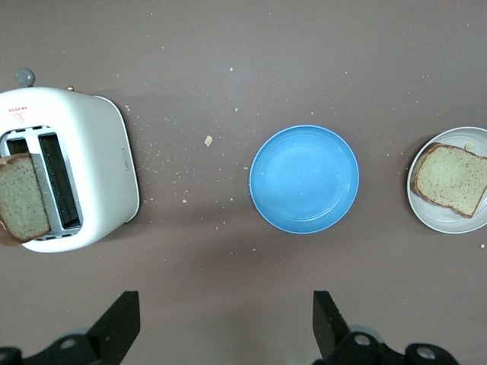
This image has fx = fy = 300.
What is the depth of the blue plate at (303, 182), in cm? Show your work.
Actual span ≈ 20.0 cm
Edge pixels: (265, 218), (343, 140)
Apparent span = √((343 − 265)² + (218 − 140)²) = 110 px
Distance = focal length × actual span ÷ apparent span = 300 × 20.0 ÷ 110 = 54.5 cm
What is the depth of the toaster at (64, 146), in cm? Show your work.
Actual span ≈ 21.1 cm
Edge pixels: (51, 88), (86, 245)
Apparent span = √((86 − 51)² + (245 − 88)²) = 161 px
Distance = focal length × actual span ÷ apparent span = 300 × 21.1 ÷ 161 = 39.3 cm
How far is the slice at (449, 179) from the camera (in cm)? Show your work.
Actual span ≈ 10.7 cm
Edge pixels: (439, 204), (462, 149)
Apparent span = √((462 − 439)² + (204 − 149)²) = 60 px
Distance = focal length × actual span ÷ apparent span = 300 × 10.7 ÷ 60 = 53.5 cm
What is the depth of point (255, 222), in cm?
56.9
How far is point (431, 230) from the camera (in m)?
0.577
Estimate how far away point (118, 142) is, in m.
0.486
